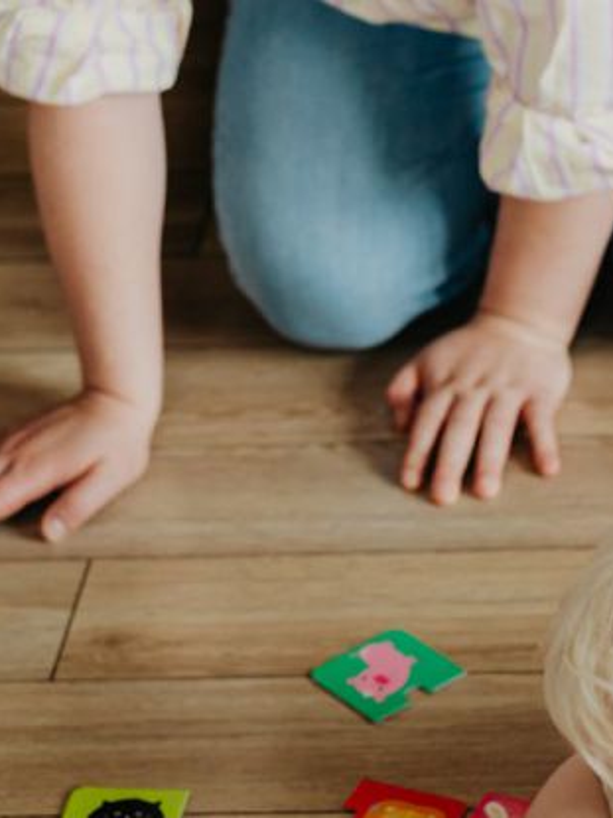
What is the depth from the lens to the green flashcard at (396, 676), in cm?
192.8
